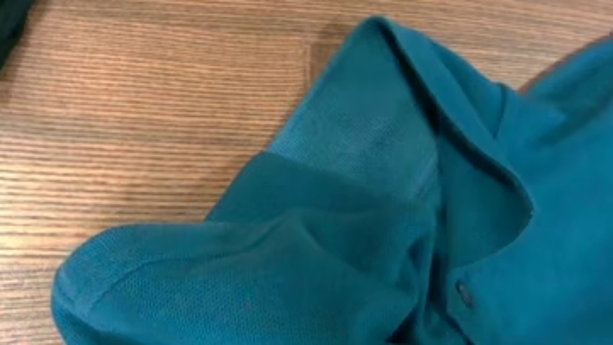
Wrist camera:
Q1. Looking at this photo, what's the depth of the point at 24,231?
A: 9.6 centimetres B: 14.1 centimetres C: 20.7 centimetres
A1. C

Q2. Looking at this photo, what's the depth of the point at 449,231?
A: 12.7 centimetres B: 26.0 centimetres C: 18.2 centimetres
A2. B

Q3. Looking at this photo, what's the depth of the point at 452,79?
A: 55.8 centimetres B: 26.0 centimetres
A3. B

